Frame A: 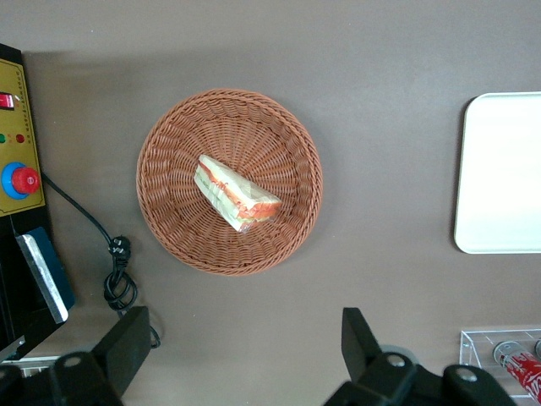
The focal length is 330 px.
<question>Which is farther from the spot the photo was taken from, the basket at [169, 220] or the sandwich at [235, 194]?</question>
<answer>the basket</answer>
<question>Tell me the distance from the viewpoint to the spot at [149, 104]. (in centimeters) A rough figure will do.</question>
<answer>54 centimeters</answer>
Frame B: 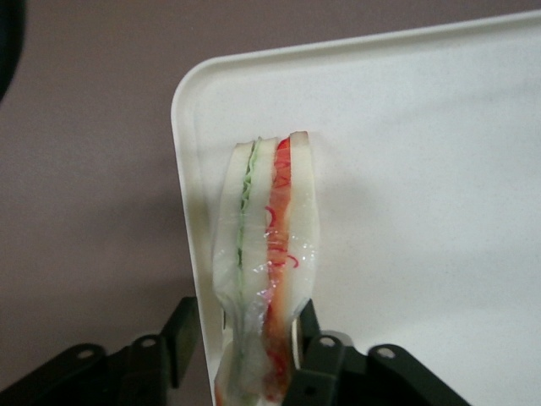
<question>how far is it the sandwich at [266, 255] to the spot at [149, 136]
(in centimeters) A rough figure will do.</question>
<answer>13 centimeters</answer>
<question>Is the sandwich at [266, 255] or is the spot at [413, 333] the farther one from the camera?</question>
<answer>the spot at [413, 333]</answer>
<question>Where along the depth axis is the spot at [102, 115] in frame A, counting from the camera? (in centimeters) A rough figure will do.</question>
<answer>55 centimeters</answer>
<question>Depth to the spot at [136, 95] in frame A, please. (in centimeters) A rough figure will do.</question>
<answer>54 centimeters</answer>
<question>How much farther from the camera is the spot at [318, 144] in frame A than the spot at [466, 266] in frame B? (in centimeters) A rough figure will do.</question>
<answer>34 centimeters</answer>
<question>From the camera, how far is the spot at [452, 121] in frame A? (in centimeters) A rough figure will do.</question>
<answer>53 centimeters</answer>
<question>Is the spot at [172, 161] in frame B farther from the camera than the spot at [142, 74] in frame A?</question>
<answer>no</answer>
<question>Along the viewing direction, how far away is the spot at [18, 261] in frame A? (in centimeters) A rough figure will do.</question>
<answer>50 centimeters</answer>
